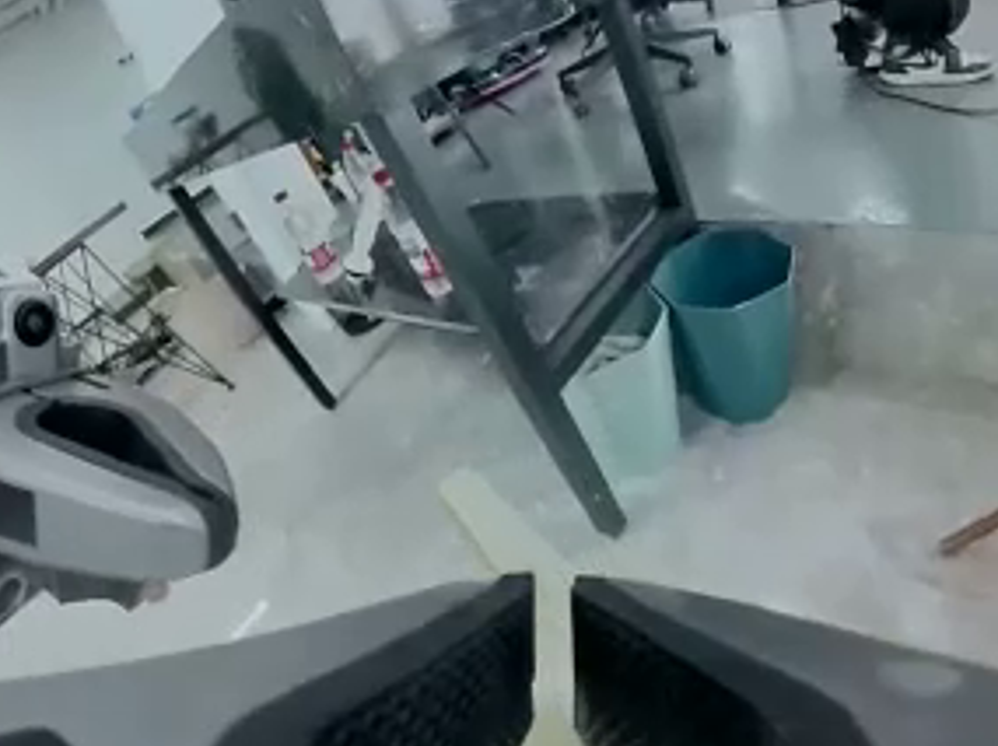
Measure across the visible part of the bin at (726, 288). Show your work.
True span: about 18.1 cm
Edge pixels: (677, 325), (793, 325)
Apparent span = 793 - 677 = 116 px
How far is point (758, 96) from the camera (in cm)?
133.8
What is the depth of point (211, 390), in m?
1.850
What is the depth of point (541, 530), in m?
0.903
